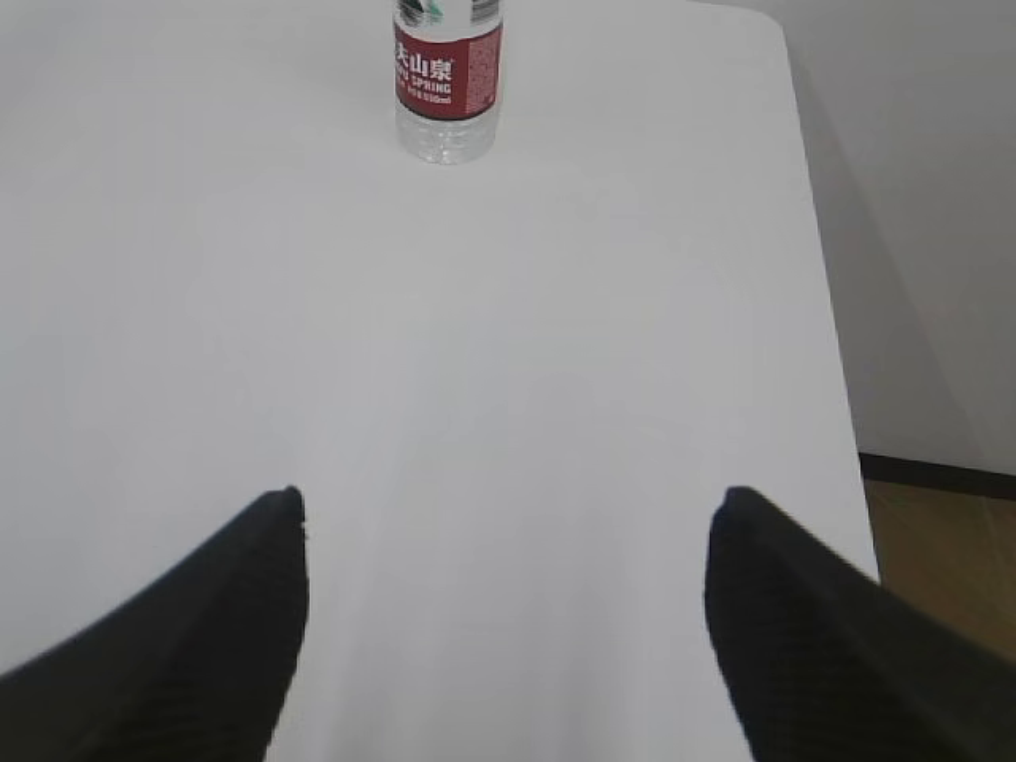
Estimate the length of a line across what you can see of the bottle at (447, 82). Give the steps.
Real size ≈ 6.2 cm
Edges: (394, 82), (499, 82)
Size in the image = 499 − 394 = 105 px
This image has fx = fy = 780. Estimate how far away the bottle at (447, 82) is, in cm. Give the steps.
Depth = focal length × real size ÷ size in the image = 780 × 6.2 ÷ 105 = 46.1 cm
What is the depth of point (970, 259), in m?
0.819
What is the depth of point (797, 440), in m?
0.386
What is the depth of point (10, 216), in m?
0.432
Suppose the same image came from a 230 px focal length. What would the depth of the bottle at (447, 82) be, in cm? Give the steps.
Depth = focal length × real size ÷ size in the image = 230 × 6.2 ÷ 105 = 13.6 cm
